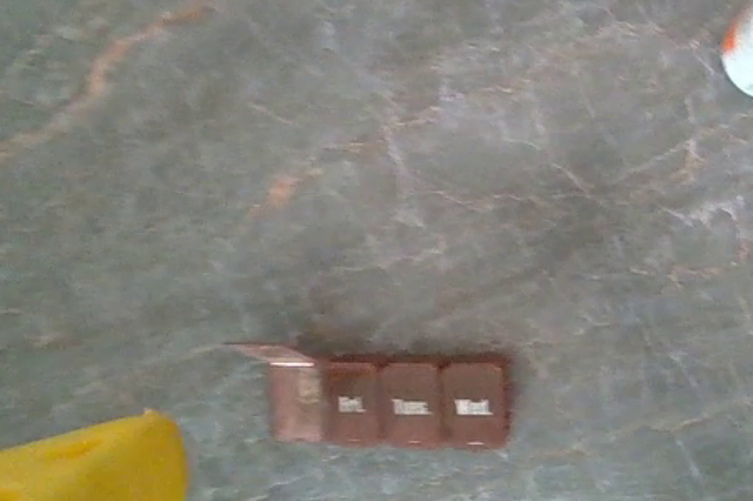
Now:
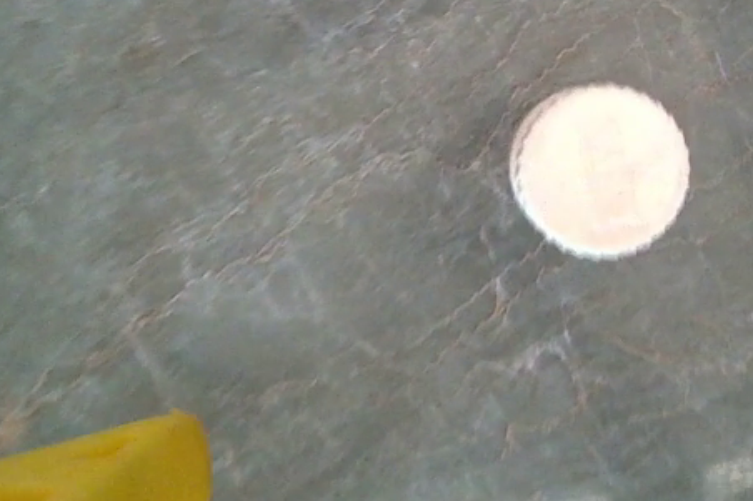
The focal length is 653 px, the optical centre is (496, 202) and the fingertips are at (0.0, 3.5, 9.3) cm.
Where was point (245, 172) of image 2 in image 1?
[507, 19]
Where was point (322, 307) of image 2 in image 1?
[545, 137]
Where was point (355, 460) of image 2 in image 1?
[542, 270]
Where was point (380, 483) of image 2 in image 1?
[558, 294]
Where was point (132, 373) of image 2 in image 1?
[381, 165]
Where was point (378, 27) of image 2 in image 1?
out of view
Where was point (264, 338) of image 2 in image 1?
[493, 155]
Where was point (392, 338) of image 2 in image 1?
[595, 174]
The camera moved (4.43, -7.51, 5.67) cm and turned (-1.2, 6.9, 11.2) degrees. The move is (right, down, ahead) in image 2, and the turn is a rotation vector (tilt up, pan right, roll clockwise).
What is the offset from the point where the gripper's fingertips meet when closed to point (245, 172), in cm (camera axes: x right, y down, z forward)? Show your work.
In image 1: (507, 19)
Lens distortion: small
Without the rotation = (507, 19) rotated by (1.2, -6.9, -11.2) degrees = (391, 12)
Parallax in y = 12 - 172 = -160 px
Pixels from centre = 12 - 202 = -190 px
Depth = (focal length × move down - pixels from centre × move ahead) / parallax = (653 × (-7.51) - (-190) × 5.67) / (-160) = (-4904.03 - (-1077.3)) / (-160) = -3826.73 / (-160) = 23.9 cm
Right of the camera = (x - centre x) × depth / focal length = (245 - 496) × 23.9 / 653 = -9.2 cm
Down from the camera = (y - centre y) × depth / focal length = (172 - 202) × 23.9 / 653 = -1.1 cm
From the fingertips = (right, down, depth) - fingertips = (-9.2, -1.1, 23.9) - (0.0, 3.5, 9.3) = (-9.2, -4.6, 14.6) cm
If I closed now, would that point be between the fingertips? no
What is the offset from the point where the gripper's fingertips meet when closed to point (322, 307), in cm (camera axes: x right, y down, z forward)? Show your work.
In image 1: (545, 137)
Lens distortion: small
Without the rotation = (545, 137) rotated by (1.2, -6.9, -11.2) degrees = (452, 123)
Parallax in y = 123 - 307 = -184 px
Pixels from centre = 123 - 202 = -79 px
Depth = (focal length × move down - pixels from centre × move ahead) / parallax = (653 × (-7.51) - (-79) × 5.67) / (-184) = (-4904.03 - (-447.93)) / (-184) = -4456.1 / (-184) = 24.2 cm
Right of the camera = (x - centre x) × depth / focal length = (322 - 496) × 24.2 / 653 = -6.4 cm
Down from the camera = (y - centre y) × depth / focal length = (307 - 202) × 24.2 / 653 = 3.9 cm
From the fingertips = (right, down, depth) - fingertips = (-6.4, 3.9, 24.2) - (0.0, 3.5, 9.3) = (-6.4, 0.4, 14.9) cm
If I closed now, would that point be between the fingertips? no
